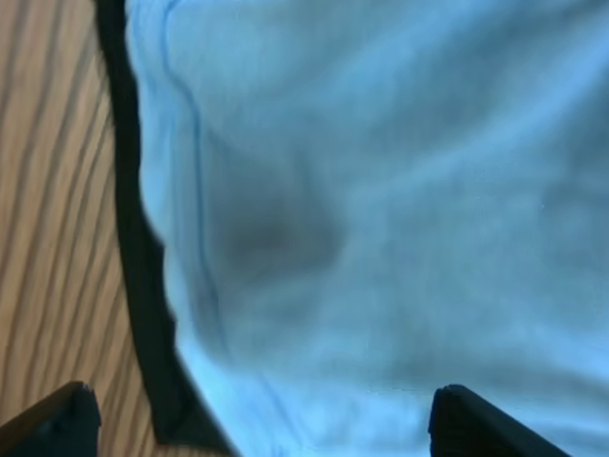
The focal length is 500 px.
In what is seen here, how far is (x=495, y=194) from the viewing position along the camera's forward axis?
0.425ft

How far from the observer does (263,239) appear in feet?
0.46

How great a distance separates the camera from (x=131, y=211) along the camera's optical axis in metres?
0.14

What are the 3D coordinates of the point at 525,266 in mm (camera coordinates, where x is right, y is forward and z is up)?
(58, 136, -10)

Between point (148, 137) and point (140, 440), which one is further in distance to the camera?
point (140, 440)

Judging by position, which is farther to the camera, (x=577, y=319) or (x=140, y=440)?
(x=140, y=440)

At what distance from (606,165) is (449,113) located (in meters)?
0.04

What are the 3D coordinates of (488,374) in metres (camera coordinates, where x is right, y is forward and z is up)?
(0.052, 0.148, -0.042)

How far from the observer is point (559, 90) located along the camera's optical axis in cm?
11.9

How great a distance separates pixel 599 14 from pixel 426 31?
36 millimetres

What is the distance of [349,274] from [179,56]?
0.07 m

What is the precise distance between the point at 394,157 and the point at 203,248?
0.193ft

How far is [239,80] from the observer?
0.12 metres

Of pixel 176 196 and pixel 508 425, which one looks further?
pixel 176 196

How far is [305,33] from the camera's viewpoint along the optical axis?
0.393 feet

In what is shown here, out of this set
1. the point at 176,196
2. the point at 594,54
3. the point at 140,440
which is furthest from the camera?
the point at 140,440

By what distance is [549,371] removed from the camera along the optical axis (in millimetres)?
145

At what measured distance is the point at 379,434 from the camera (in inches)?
6.35

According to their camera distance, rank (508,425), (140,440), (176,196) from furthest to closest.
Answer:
1. (140,440)
2. (176,196)
3. (508,425)

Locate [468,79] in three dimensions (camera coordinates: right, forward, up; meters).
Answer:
(0.038, 0.120, 0.035)

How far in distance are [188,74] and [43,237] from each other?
7.3cm

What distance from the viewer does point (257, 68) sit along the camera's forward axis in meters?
0.12

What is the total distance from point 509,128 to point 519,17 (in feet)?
0.08
